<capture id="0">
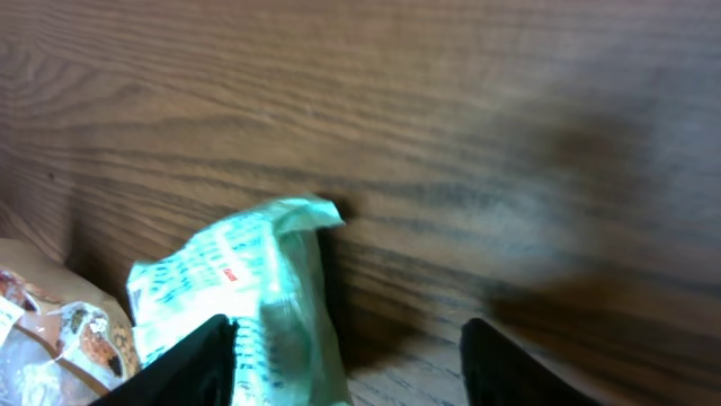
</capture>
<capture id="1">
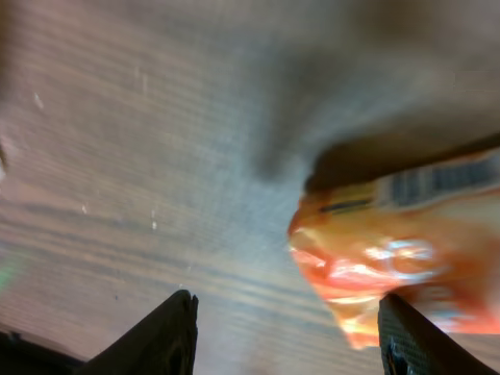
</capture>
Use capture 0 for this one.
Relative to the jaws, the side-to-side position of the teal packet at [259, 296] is 2.6 cm to the left.
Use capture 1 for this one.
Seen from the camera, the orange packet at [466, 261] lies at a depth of 8.3 cm.
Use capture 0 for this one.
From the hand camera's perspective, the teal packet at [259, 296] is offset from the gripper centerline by 0.7 cm up.
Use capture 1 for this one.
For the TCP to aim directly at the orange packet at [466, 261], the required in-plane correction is 4.2 cm to the right and 1.9 cm up.
